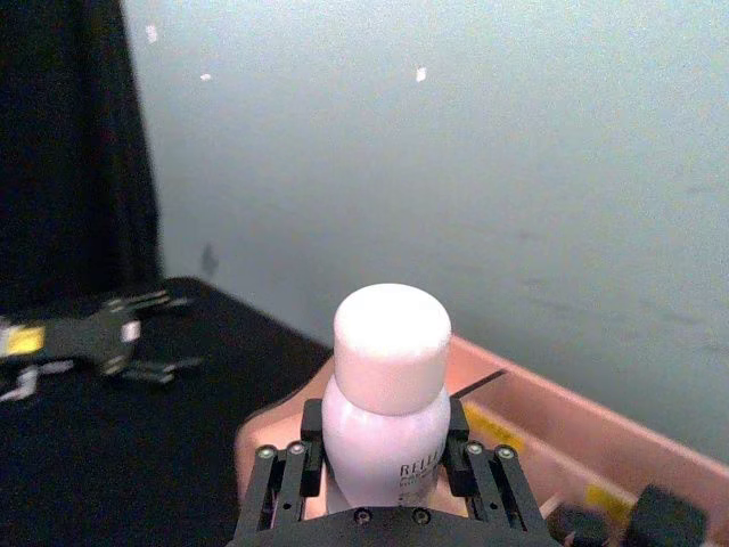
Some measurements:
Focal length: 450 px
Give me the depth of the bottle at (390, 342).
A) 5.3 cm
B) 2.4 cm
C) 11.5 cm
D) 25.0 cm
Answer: C) 11.5 cm
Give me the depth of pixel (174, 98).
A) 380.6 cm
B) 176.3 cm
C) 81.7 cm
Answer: C) 81.7 cm
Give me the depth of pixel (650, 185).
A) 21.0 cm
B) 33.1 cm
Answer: B) 33.1 cm
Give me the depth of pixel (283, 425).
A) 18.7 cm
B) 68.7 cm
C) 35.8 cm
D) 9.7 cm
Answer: C) 35.8 cm
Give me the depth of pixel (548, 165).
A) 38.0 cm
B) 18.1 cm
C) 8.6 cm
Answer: A) 38.0 cm
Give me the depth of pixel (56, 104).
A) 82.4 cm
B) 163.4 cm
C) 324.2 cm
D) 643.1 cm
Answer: A) 82.4 cm
